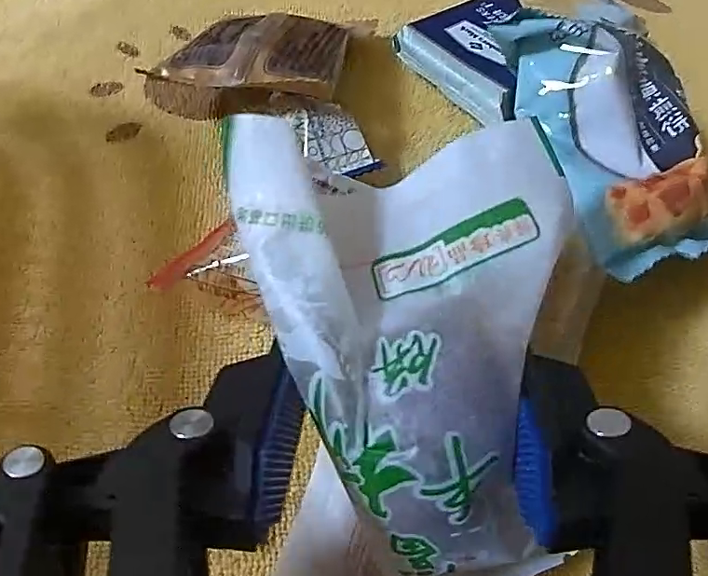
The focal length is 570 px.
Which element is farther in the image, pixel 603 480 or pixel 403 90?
pixel 403 90

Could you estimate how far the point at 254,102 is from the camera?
18.2 centimetres

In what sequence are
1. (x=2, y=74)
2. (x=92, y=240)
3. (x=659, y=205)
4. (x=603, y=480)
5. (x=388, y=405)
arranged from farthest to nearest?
(x=2, y=74)
(x=92, y=240)
(x=659, y=205)
(x=388, y=405)
(x=603, y=480)

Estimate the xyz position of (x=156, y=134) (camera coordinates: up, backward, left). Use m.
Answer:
(0.050, -0.185, 0.069)

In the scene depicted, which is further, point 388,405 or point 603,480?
point 388,405

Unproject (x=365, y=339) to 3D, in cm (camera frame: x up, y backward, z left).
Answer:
(-0.9, -9.6, -0.2)

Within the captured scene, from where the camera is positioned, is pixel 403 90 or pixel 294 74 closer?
pixel 294 74

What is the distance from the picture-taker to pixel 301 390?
97 millimetres

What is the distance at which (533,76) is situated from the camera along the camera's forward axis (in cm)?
15.9

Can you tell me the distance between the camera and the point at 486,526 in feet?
0.317

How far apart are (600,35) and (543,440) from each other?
12.4 centimetres

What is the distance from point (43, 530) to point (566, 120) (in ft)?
0.526

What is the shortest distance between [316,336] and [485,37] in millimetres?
159

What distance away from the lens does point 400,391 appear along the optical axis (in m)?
0.094

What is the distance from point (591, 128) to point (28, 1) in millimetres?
260

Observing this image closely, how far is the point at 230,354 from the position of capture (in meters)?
0.145

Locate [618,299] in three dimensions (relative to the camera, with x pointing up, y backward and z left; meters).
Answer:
(-0.006, -0.158, -0.078)

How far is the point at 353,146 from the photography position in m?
0.170

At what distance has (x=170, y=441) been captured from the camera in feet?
0.258

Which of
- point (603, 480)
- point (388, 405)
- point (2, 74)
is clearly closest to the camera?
point (603, 480)

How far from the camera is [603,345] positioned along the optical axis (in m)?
0.150

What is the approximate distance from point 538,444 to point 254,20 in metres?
0.174
